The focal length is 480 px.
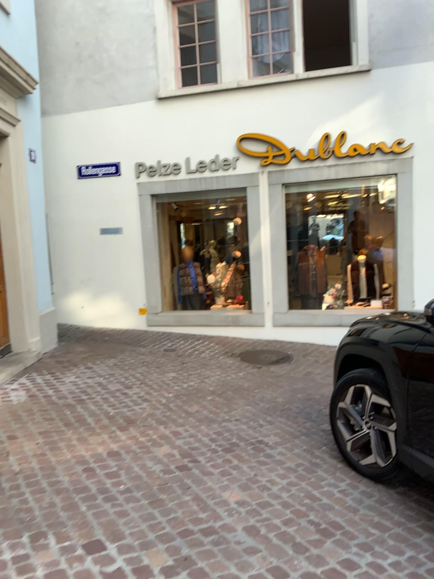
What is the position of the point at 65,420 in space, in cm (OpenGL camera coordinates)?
(-119, -103, -377)

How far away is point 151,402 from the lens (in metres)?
4.33

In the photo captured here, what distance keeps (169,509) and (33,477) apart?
2.85 ft

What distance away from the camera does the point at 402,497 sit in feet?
9.46

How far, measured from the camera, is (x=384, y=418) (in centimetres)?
296

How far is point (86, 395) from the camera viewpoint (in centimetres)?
441

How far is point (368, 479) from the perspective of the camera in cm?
308

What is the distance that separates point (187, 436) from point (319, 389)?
1.88 metres

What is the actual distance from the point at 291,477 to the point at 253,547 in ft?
2.67

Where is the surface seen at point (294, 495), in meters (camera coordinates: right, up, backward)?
(0.44, -1.21, -2.83)

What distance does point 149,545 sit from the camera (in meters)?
2.27

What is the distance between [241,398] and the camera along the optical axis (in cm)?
463

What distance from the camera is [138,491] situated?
2.75 metres

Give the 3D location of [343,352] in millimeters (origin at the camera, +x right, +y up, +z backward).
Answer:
(850, -440, -3275)

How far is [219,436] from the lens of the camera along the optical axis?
3.65 m
